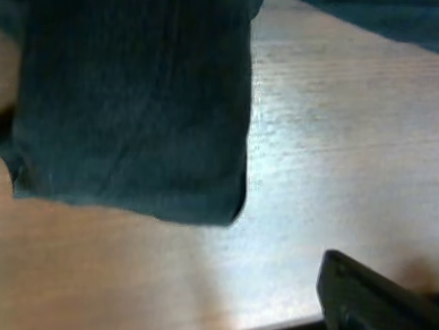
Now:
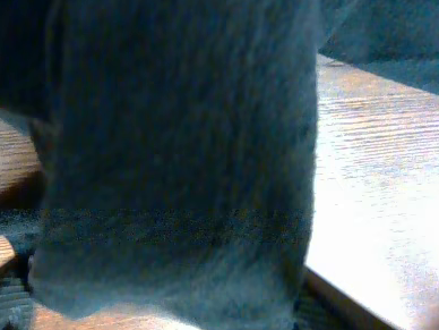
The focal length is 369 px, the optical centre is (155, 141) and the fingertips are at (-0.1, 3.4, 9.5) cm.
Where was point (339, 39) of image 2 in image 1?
out of view
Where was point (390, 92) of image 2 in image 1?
[350, 38]
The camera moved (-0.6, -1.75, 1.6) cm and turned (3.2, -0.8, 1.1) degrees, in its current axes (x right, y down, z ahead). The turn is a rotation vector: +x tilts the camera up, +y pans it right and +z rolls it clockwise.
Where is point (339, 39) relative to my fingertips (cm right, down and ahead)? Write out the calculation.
Same point in image 1: out of view, so can't triangulate
Estimated depth ≈ 11.3 cm
Right of the camera = (x − centre x) × depth ÷ focal length = (339 − 155) × 11.3 ÷ 369 = 5.6 cm
Down from the camera = (y − centre y) × depth ÷ focal length = (39 − 141) × 11.3 ÷ 369 = -3.1 cm
From the fingertips = (right, down, depth) − fingertips = (5.6, -3.1, 11.3) − (-0.1, 3.4, 9.5) = (5.7, -6.5, 1.8) cm
Between the fingers? no
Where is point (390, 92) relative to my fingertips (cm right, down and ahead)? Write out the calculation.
Same point in image 1: (350, 38)
Lens distortion: small
Without the rotation = (350, 38) rotated by (-3.2, 0.8, -1.1) degrees = (352, 55)
Shift in x = 352 − 390 = -38 px
Pixels from centre = 352 − 155 = 197 px
Depth = (focal length × move right − pixels from centre × move ahead) ÷ shift = (369 × (-0.6) − 197 × 1.6) ÷ (-38) = (-221.4 − 315.2) ÷ (-38) = -536.6 ÷ (-38) = 14.1 cm
Right of the camera = (x − centre x) × depth ÷ focal length = (390 − 155) × 14.1 ÷ 369 = 9.0 cm
Down from the camera = (y − centre y) × depth ÷ focal length = (92 − 141) × 14.1 ÷ 369 = -1.9 cm
From the fingertips = (right, down, depth) − fingertips = (9.0, -1.9, 14.1) − (-0.1, 3.4, 9.5) = (9.1, -5.3, 4.6) cm
Between the fingers? no
